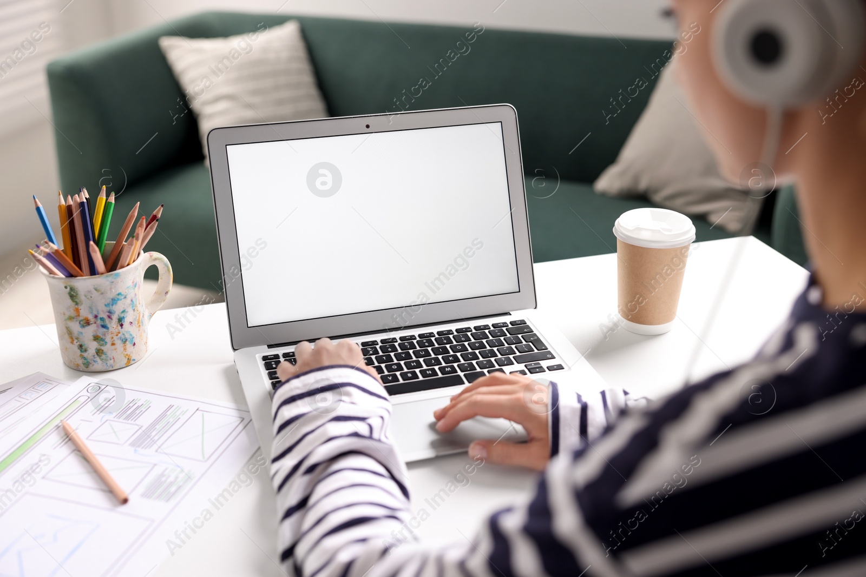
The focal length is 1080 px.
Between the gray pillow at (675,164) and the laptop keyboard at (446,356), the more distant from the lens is the gray pillow.
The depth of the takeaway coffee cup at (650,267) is 111.0cm.
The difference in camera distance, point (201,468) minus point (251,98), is -127.8cm.
